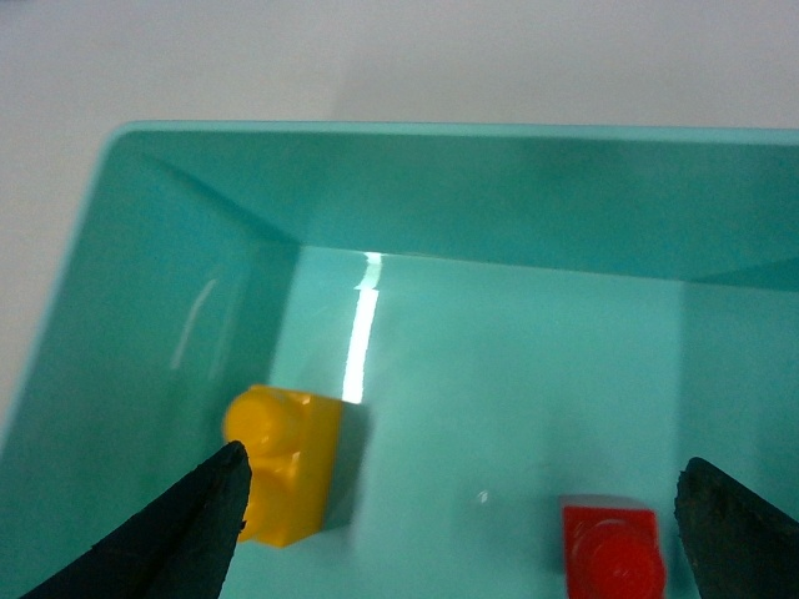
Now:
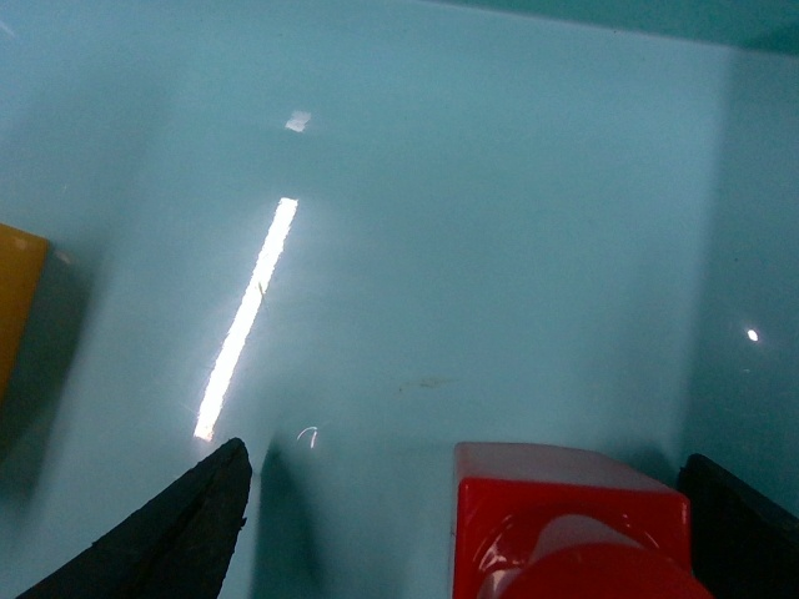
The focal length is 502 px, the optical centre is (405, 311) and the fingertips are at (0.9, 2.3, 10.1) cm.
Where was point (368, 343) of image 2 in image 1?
[508, 445]
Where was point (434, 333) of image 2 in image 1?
[541, 438]
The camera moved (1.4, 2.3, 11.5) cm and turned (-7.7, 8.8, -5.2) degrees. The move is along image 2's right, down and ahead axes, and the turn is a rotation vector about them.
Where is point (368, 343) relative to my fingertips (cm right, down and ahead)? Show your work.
Match in image 1: (508, 445)
Lens distortion: small
With the camera's turn undone = (508, 445) rotated by (7.7, -8.8, 5.2) degrees = (419, 378)
Shift in x = 419 - 368 = 51 px
Pixels from centre = 419 - 405 = 14 px
Depth = (focal length * move right - pixels from centre * move ahead) / shift = (502 * 1.4 - 14 * 11.5) / 51 = (702.8 - 161) / 51 = 541.8 / 51 = 10.6 cm
Right of the camera = (x - centre x) * depth / focal length = (368 - 405) * 10.6 / 502 = -0.8 cm
Down from the camera = (y - centre y) * depth / focal length = (343 - 311) * 10.6 / 502 = 0.7 cm
Offset = (right, down, depth) - fingertips = (-0.8, 0.7, 10.6) - (0.9, 2.3, 10.1) = (-1.7, -1.6, 0.5) cm
If I closed now, would that point be between the fingertips? maybe
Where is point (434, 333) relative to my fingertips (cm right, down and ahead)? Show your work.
Match in image 1: (541, 438)
Lens distortion: small
With the camera's turn undone = (541, 438) rotated by (7.7, -8.8, 5.2) degrees = (450, 373)
Shift in y = 373 - 333 = 40 px
Pixels from centre = 373 - 311 = 62 px
Depth = (focal length * move down - pixels from centre * move ahead) / shift = (502 * 2.3 - 62 * 11.5) / 40 = (1154.6 - 713) / 40 = 441.6 / 40 = 11.0 cm
Right of the camera = (x - centre x) * depth / focal length = (434 - 405) * 11.0 / 502 = 0.6 cm
Down from the camera = (y - centre y) * depth / focal length = (333 - 311) * 11.0 / 502 = 0.5 cm
Offset = (right, down, depth) - fingertips = (0.6, 0.5, 11.0) - (0.9, 2.3, 10.1) = (-0.3, -1.8, 0.9) cm
If I closed now, would that point be between the fingertips? no
